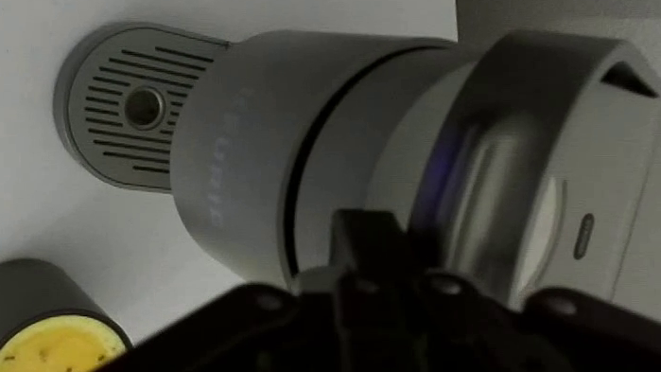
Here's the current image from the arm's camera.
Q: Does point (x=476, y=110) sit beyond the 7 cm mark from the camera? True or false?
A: true
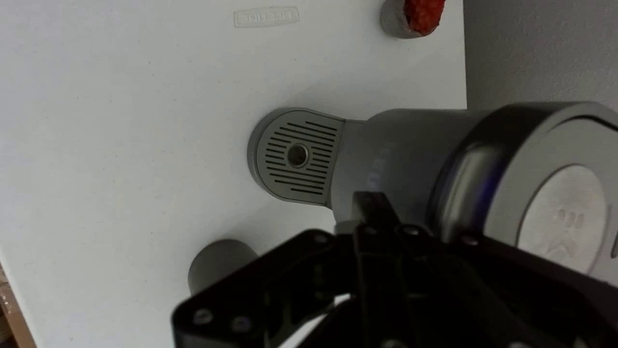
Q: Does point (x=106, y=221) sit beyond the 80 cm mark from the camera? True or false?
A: false
